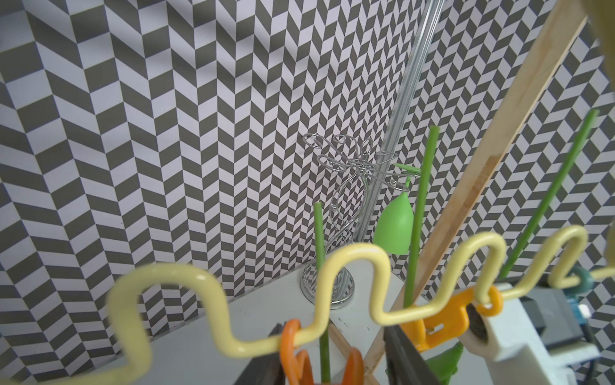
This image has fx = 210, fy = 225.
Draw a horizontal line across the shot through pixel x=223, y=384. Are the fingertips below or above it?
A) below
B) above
B
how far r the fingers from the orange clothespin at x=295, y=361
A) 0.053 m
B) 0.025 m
B
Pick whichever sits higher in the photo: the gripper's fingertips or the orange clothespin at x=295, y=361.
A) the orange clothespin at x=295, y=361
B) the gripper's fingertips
B
